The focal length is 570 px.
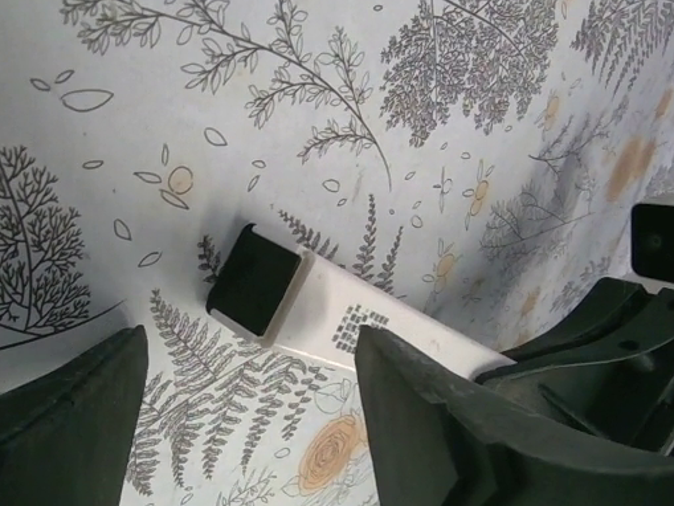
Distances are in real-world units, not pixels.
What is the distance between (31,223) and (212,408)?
92 mm

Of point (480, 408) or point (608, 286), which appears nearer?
point (480, 408)

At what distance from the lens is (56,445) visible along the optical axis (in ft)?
0.26

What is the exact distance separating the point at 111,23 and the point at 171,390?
10.2cm

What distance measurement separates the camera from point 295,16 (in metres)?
0.15

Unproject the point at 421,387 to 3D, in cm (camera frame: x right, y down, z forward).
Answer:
(1.4, 2.4, 10.2)

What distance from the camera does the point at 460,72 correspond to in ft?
0.71

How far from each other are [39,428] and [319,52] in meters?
0.12

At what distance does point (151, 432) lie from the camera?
6.42 inches

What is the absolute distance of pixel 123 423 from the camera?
121 mm

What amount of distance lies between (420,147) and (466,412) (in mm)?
139

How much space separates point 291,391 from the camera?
0.692 ft

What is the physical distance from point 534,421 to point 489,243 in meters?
0.21

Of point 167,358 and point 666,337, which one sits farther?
point 666,337

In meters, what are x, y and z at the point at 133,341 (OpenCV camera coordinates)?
(-0.049, 0.021, 0.131)

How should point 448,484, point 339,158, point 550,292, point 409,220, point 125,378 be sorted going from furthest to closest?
point 550,292 → point 409,220 → point 339,158 → point 125,378 → point 448,484

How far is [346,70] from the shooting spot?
17.1 cm

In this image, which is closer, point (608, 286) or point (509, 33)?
point (509, 33)

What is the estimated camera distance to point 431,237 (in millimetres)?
247

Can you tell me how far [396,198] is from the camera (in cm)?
21.5

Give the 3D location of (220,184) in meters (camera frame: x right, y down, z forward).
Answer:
(-0.031, -0.018, 0.149)

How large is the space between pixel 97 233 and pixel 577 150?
0.937ft

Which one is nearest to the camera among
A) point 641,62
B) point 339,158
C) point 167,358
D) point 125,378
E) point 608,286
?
point 125,378
